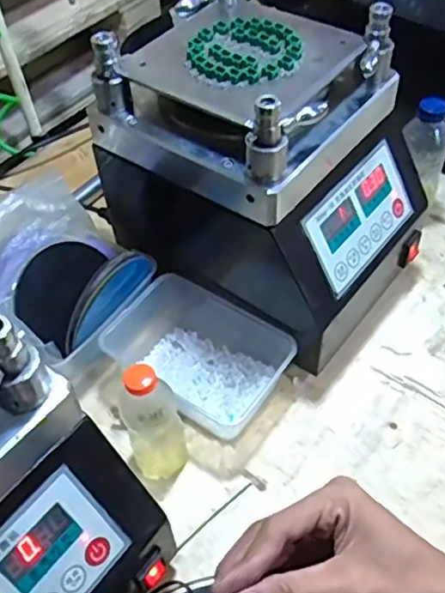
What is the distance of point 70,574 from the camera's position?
416 millimetres

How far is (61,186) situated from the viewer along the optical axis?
0.673 meters

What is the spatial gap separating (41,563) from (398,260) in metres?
0.488

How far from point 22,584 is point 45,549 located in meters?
0.025

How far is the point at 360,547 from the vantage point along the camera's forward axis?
1.078ft

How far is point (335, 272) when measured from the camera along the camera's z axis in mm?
590

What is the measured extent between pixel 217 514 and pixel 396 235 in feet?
1.099

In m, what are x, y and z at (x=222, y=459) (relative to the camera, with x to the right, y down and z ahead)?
(0.000, 0.161, 0.606)

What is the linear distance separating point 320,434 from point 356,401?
56mm

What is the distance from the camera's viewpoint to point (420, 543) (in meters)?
0.336

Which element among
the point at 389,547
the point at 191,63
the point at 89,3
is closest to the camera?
the point at 389,547

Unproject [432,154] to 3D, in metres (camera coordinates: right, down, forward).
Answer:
(0.249, -0.168, 0.745)

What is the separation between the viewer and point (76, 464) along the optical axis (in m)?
0.418

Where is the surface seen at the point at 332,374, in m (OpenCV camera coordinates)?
(0.118, 0.084, 0.664)

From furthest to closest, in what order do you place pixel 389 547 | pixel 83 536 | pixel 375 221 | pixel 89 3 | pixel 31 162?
pixel 89 3 > pixel 31 162 > pixel 375 221 > pixel 83 536 > pixel 389 547

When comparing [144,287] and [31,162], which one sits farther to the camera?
[31,162]

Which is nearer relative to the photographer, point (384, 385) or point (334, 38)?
point (334, 38)

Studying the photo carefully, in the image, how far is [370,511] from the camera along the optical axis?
34.1 cm

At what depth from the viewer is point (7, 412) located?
37.6cm

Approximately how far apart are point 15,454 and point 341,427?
34.9 cm

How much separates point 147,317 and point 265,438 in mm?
196

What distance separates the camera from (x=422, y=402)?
2.112 ft

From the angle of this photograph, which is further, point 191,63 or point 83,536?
point 191,63
